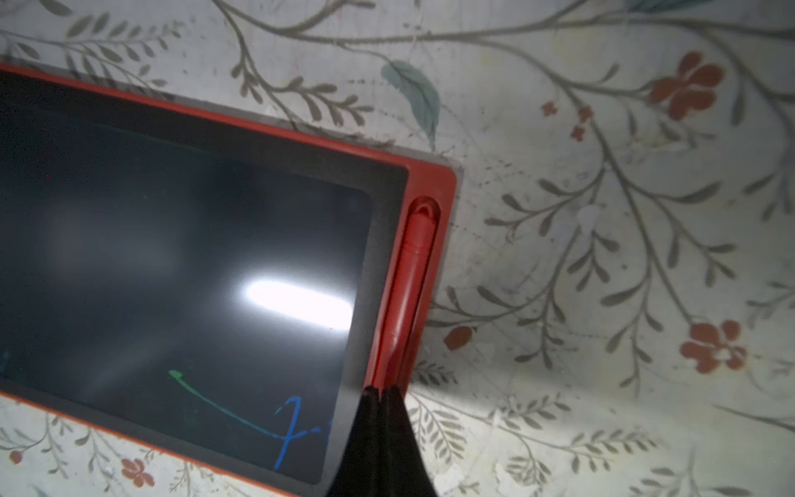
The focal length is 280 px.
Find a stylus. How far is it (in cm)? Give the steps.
Position in the image: (420, 226)
Opposite edges: (382, 386), (427, 203)
Apparent size = √((427 − 382)² + (386 − 203)²) = 188 px
Actual size ≈ 6.1 cm
Distance = focal length × actual size / apparent size = 280 × 6.1 / 188 = 9.1 cm
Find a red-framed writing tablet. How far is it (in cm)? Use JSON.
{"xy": [222, 252], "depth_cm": 10.1}
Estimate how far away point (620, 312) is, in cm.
9.0
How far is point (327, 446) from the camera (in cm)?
11.4
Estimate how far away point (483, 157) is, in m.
0.086
